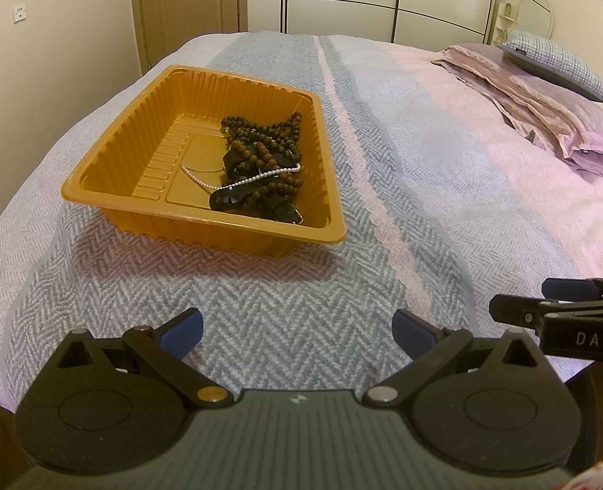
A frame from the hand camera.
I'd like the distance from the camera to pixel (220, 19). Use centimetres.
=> 161.9
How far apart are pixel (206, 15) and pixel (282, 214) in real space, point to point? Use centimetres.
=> 228.9
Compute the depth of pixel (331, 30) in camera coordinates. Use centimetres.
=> 179.9
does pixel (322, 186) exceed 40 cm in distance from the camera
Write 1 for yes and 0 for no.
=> 0
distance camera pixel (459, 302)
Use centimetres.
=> 21.0
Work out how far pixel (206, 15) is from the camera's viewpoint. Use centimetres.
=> 157.4
